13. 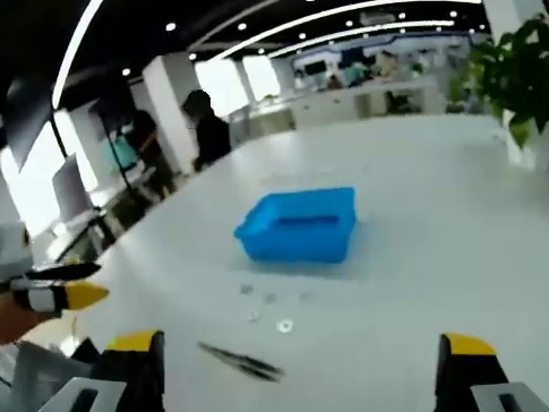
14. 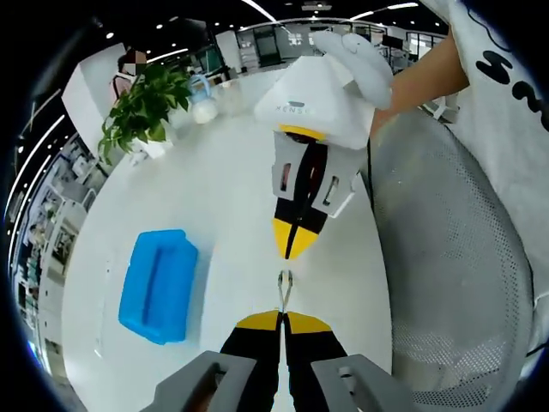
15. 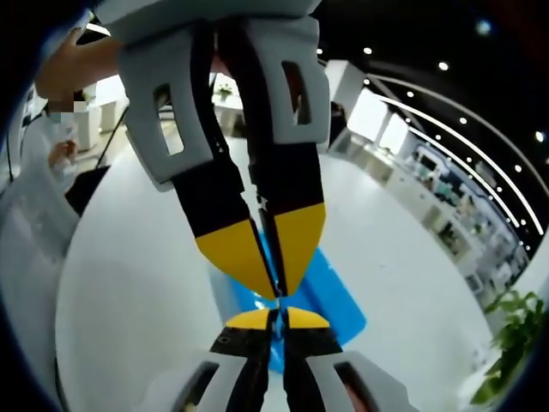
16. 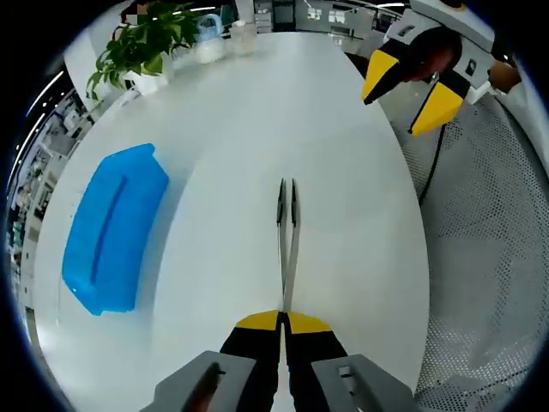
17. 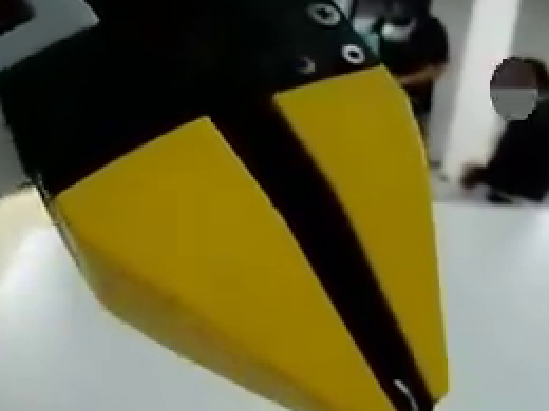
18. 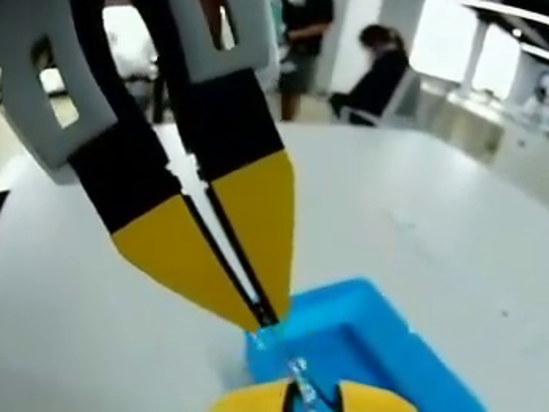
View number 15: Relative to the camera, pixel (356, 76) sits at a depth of 2463 millimetres.
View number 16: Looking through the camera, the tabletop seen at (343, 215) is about 165 millimetres away.
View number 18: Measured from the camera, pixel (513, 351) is 294 millimetres away.
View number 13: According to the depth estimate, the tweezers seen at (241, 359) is 220 millimetres from the camera.
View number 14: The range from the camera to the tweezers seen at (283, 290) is 231 millimetres.
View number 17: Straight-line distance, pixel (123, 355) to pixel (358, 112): 346 millimetres.
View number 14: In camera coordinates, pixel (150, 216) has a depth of 362 millimetres.
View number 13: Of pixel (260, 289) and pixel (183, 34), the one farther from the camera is pixel (183, 34).
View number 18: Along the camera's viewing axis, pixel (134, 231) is 89 millimetres out.
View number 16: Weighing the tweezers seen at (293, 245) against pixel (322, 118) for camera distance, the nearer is the tweezers seen at (293, 245).
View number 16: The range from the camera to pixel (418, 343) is 111 millimetres.
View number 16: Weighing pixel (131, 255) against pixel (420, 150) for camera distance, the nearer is pixel (131, 255).
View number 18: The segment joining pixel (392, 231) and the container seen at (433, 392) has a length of 292 millimetres.
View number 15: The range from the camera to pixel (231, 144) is 639 millimetres.
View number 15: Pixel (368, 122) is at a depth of 3391 millimetres.
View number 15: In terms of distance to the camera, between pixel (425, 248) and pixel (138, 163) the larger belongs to pixel (425, 248).
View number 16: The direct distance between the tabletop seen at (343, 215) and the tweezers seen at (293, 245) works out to 55 millimetres.
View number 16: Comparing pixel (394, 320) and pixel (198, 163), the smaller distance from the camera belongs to pixel (394, 320).
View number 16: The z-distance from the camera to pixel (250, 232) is 161 millimetres.
